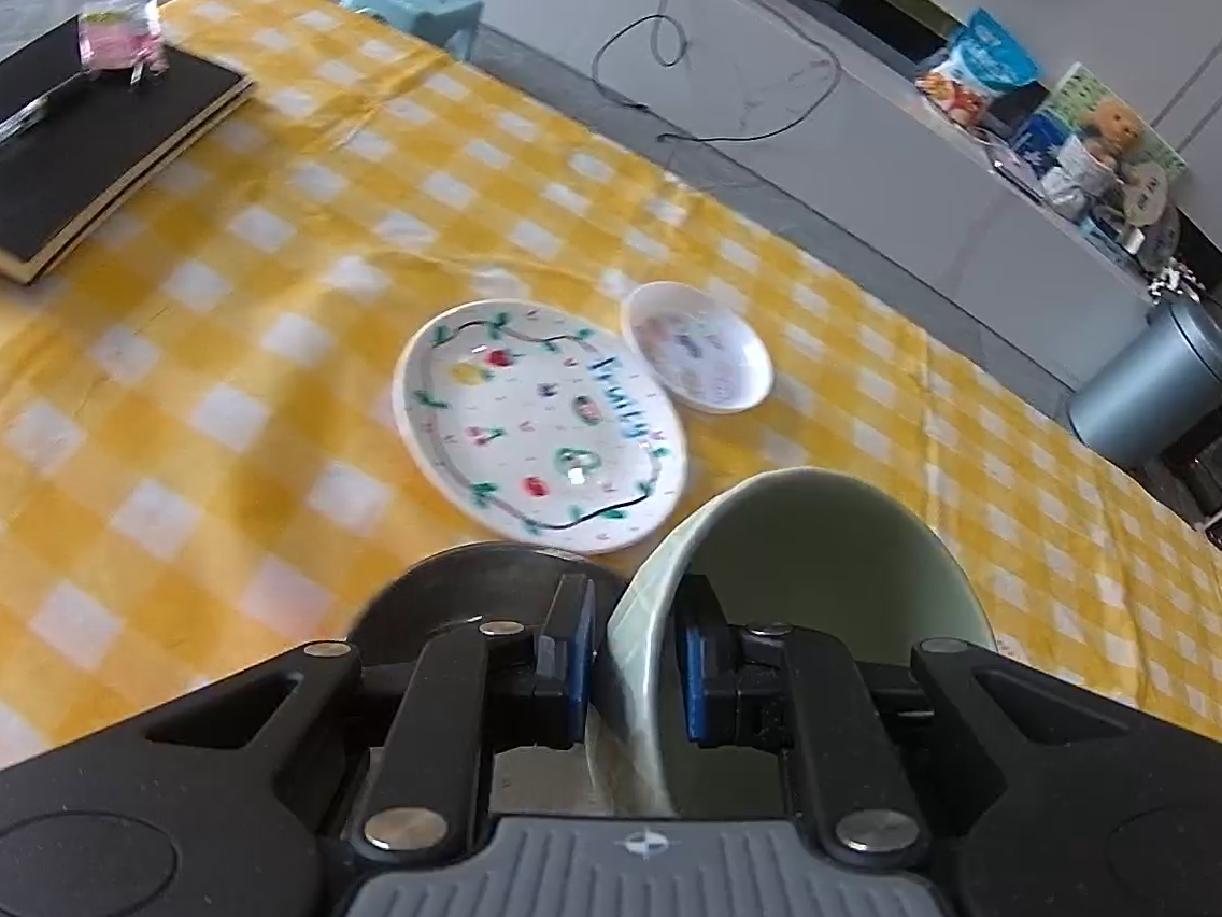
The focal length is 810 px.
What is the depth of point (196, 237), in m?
0.349
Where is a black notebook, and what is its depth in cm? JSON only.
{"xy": [59, 150], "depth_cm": 30.7}
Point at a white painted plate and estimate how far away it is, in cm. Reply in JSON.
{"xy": [537, 422], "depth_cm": 37.5}
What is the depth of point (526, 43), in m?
1.487
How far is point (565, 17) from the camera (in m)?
1.442
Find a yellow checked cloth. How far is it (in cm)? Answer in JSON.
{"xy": [156, 417], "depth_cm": 28.4}
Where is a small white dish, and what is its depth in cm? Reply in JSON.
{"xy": [695, 343], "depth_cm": 47.2}
